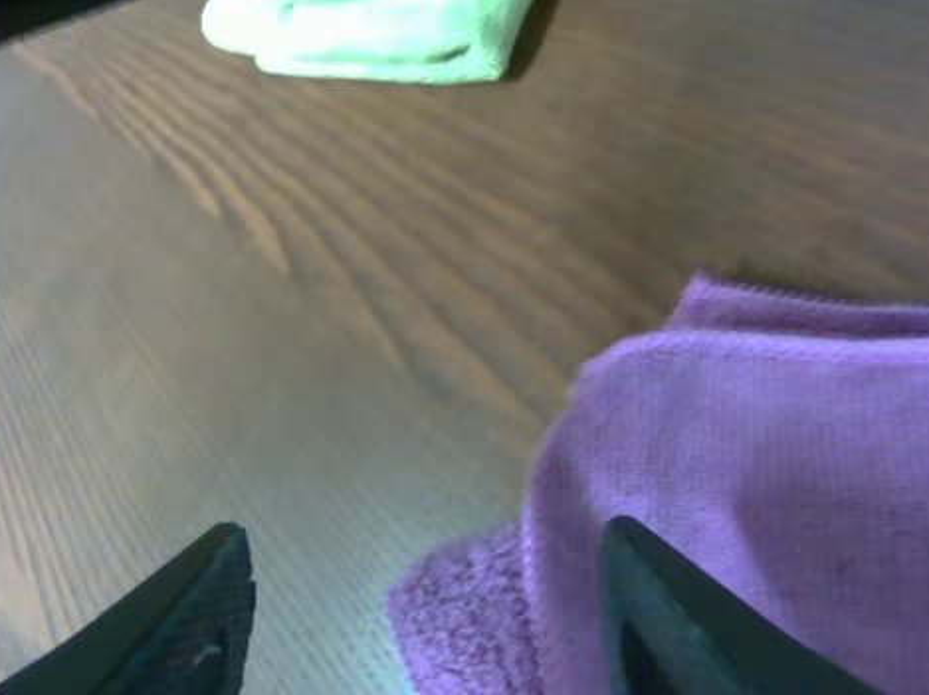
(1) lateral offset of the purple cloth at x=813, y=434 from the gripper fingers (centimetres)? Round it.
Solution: Right by 7 centimetres.
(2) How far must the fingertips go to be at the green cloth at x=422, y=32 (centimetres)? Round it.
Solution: Roughly 21 centimetres.
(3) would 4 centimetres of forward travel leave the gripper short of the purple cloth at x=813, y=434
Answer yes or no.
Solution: No.
